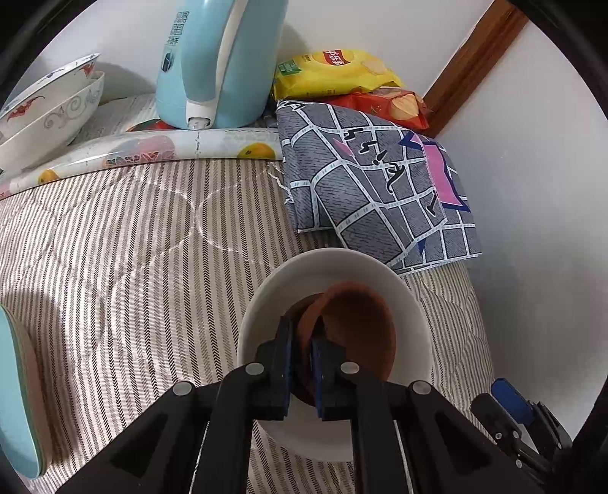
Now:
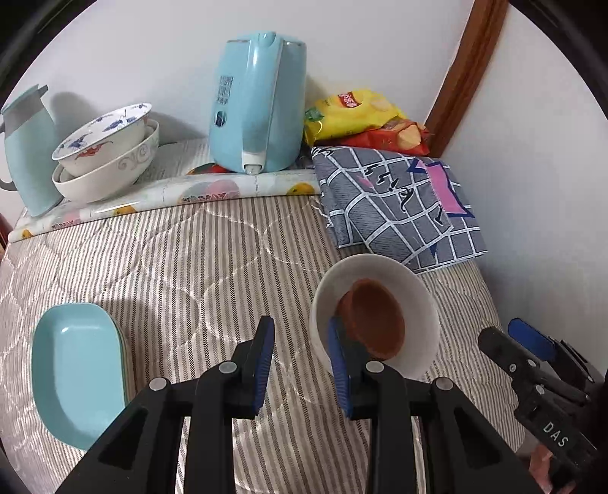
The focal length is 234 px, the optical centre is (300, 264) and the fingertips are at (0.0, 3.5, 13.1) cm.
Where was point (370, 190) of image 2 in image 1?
[350, 159]
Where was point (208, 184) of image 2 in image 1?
[139, 141]
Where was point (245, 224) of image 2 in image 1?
[176, 194]
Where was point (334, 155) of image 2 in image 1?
[305, 109]
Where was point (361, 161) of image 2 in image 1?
[340, 122]
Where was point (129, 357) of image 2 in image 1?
[34, 369]
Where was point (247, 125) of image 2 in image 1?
[191, 64]
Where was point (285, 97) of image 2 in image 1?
[250, 40]
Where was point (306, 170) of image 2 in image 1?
[267, 128]
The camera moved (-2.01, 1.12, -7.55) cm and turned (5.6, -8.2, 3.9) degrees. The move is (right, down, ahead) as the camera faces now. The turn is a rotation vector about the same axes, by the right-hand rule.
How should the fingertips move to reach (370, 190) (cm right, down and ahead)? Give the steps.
In image 1: (350, 159)
Lens distortion: too large to triangulate
Depth ≈ 26.3 cm
Right of the camera ≈ 8.5 cm
Down from the camera ≈ -8.9 cm
Offset = (right, down, depth) - fingertips = (8.5, -8.9, 26.3) - (0.0, 3.5, 13.1) = (8.5, -12.4, 13.2) cm
Between the fingers? no
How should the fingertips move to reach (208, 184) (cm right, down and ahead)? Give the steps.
In image 1: (139, 141)
Lens distortion: too large to triangulate
Depth ≈ 26.7 cm
Right of the camera ≈ -11.6 cm
Down from the camera ≈ -10.2 cm
Offset = (right, down, depth) - fingertips = (-11.6, -10.2, 26.7) - (0.0, 3.5, 13.1) = (-11.6, -13.7, 13.6) cm
Between the fingers? no
